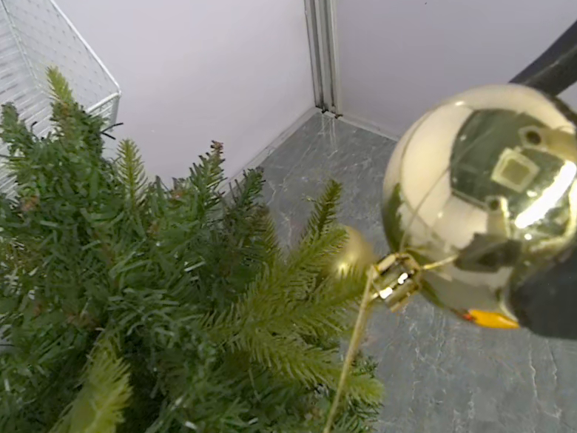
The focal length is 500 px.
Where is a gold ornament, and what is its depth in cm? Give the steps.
Position in the image: (501, 175)
Edges: (477, 322), (524, 86)
Span in pixels = sqrt((524 - 477)**2 + (322 - 86)**2) = 241 px
Actual span ~ 5.1 cm
Depth = focal length * actual span / span in pixels = 500 * 5.1 / 241 = 10.6 cm
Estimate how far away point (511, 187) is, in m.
0.103
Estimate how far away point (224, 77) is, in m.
0.730
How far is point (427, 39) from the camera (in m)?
0.733
